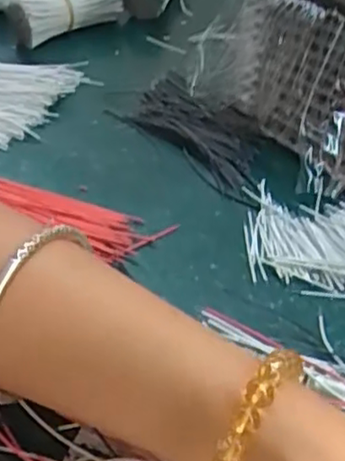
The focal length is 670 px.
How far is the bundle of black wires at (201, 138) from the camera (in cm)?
41.2
